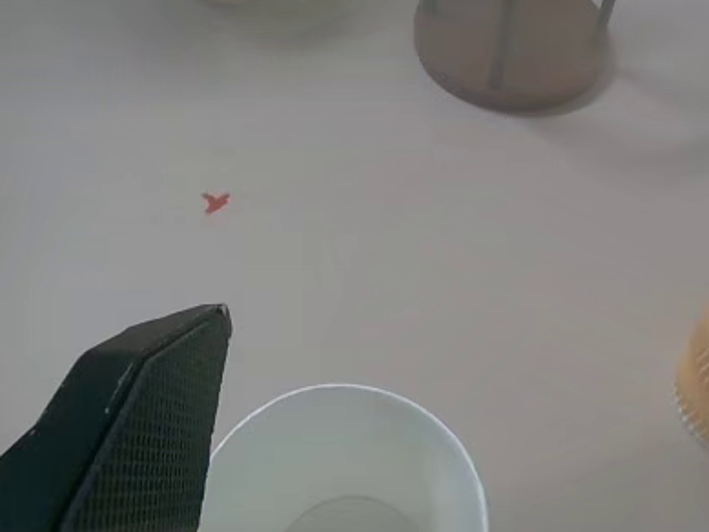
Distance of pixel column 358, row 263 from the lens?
12.6in
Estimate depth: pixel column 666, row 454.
10.8in
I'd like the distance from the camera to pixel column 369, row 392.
8.1in
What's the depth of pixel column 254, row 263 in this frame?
12.6in
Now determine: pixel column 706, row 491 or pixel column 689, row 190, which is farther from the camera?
pixel column 689, row 190
